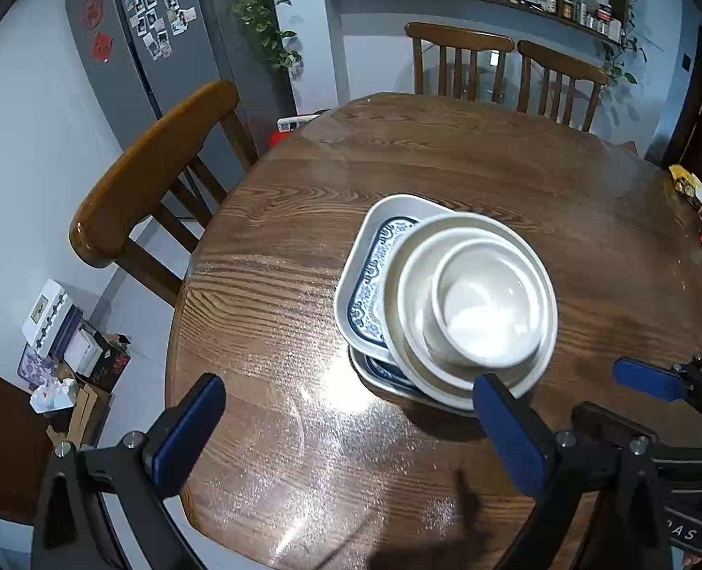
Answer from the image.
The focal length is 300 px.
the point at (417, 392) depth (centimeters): 21.2
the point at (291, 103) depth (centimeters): 133.1
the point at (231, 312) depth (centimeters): 29.2
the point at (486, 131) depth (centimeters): 46.8
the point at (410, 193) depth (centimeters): 37.1
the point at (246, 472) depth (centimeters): 20.2
